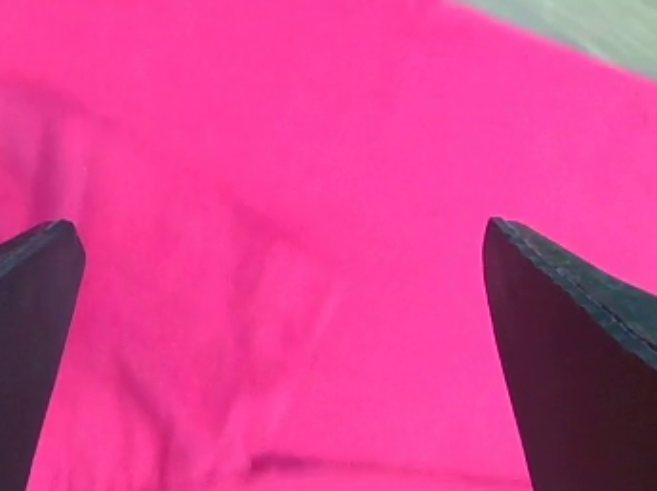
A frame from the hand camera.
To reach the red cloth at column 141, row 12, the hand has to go left.
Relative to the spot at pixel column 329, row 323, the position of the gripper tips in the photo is higher.
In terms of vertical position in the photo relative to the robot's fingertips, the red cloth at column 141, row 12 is further up.
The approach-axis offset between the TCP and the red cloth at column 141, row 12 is 152 mm.
